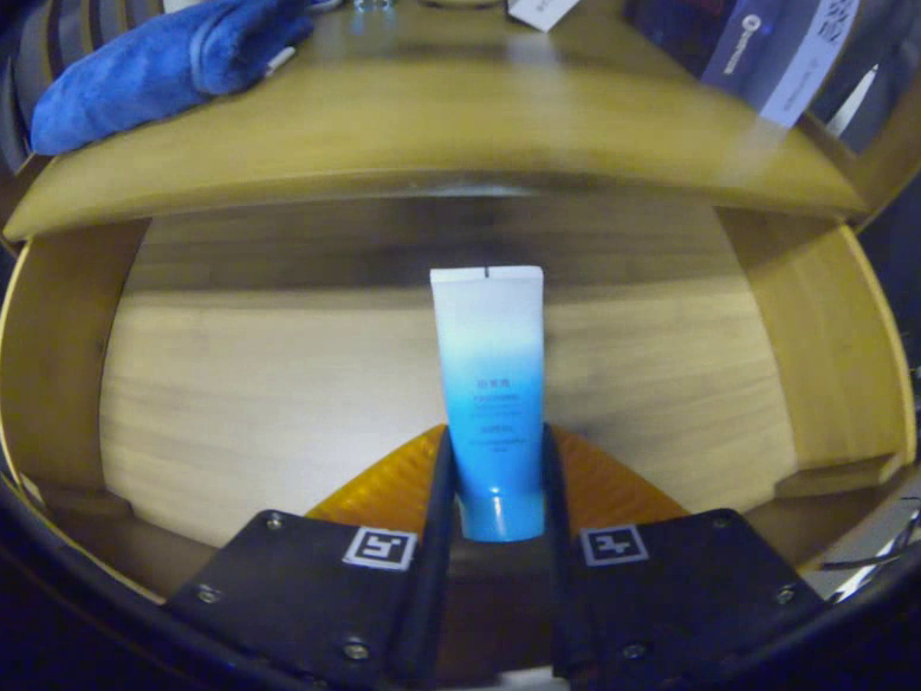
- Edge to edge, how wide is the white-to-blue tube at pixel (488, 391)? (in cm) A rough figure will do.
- About 3cm.
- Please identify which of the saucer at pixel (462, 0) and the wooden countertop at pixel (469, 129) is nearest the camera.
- The wooden countertop is in front.
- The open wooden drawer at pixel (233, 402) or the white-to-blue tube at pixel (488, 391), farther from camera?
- The farther one is the open wooden drawer.
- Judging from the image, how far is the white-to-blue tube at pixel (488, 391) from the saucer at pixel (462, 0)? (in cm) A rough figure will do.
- About 32cm apart.
